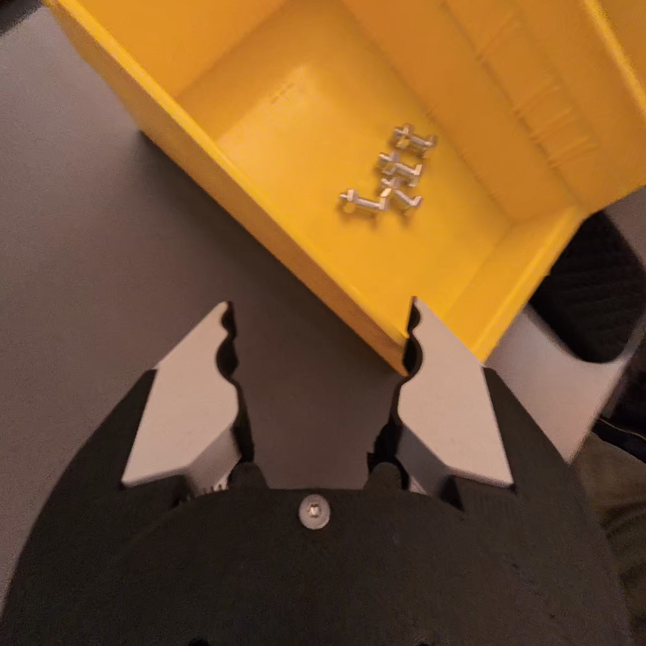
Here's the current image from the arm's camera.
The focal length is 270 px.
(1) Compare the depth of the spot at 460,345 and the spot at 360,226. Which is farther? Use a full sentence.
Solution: Of the spot at 460,345 and the spot at 360,226, the one sitting further away is the spot at 360,226.
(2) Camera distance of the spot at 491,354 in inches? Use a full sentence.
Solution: The distance between the lens and the spot at 491,354 is 10.4 inches.
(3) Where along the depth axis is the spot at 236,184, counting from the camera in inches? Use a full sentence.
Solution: Along the camera's viewing axis, the spot at 236,184 is 4.4 inches out.
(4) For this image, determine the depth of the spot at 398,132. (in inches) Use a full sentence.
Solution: The spot at 398,132 appears at a camera distance of 8.6 inches.
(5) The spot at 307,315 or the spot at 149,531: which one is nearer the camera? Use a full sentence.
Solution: When the spot at 307,315 and the spot at 149,531 are compared by distance to the camera, the closer is the spot at 149,531.
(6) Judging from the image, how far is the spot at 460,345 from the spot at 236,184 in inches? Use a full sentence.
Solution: The distance separating the spot at 460,345 and the spot at 236,184 is roughly 4.2 inches.
